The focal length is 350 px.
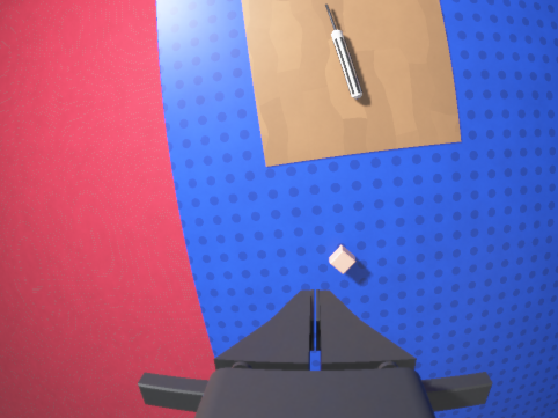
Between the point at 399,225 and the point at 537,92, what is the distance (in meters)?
0.246

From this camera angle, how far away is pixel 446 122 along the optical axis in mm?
349

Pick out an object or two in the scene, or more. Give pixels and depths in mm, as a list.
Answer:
- screwdriver [345, 60]: 339 mm
- block [342, 259]: 381 mm

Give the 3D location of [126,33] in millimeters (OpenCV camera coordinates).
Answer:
(-565, -634, 1072)

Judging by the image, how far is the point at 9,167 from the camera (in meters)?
1.266

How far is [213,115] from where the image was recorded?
0.384 m

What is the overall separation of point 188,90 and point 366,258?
0.289 meters

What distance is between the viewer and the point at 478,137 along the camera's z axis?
13.71 inches

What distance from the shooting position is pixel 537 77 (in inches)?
12.54

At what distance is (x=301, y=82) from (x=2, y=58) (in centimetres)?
164.3

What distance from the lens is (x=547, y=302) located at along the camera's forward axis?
1.242 ft

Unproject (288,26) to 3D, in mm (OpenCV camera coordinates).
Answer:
(7, -203, 349)

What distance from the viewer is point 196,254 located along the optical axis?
0.426 meters

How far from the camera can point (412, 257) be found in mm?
391
